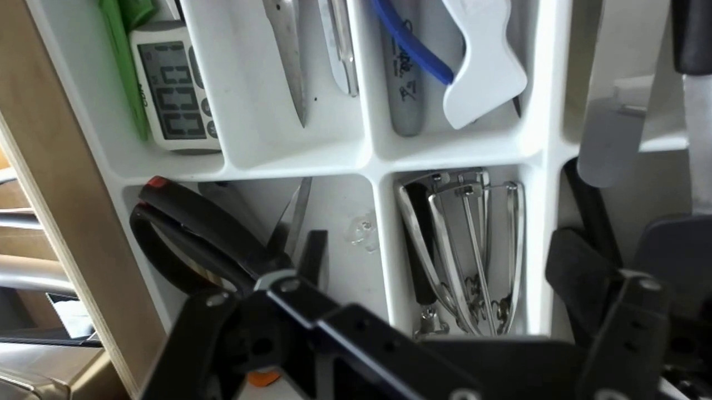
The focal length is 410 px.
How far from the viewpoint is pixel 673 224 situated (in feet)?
0.689

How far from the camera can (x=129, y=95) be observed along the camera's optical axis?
0.283 metres

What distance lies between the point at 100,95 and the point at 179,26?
0.072 metres

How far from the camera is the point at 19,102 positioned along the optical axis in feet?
0.765

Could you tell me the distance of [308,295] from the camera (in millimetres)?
111

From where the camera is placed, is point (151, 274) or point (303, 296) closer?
point (303, 296)

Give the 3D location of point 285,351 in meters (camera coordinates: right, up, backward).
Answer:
(-0.021, -0.043, -0.116)

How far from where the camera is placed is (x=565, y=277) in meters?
0.146

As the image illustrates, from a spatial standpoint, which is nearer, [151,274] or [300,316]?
[300,316]

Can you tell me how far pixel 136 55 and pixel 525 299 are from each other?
11.87 inches

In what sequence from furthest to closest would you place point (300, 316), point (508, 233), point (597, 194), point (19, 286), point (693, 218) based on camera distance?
point (19, 286), point (508, 233), point (597, 194), point (693, 218), point (300, 316)

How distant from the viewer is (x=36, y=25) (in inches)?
9.51

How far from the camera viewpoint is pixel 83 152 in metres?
0.268

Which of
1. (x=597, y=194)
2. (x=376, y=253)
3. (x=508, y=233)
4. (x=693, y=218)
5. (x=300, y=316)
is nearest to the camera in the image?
(x=300, y=316)

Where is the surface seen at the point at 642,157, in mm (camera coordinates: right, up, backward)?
(167, 26, -240)

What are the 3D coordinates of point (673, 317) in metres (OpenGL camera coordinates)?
(0.084, -0.031, -0.109)

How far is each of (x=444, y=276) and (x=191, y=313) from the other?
0.217 meters

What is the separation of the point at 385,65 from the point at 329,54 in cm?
3.9

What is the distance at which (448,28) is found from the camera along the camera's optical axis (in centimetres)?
23.1

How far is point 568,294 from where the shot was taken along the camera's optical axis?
145 mm

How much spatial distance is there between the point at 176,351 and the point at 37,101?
0.233 metres

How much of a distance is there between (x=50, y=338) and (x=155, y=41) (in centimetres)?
32.2

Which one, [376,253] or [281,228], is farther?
[376,253]
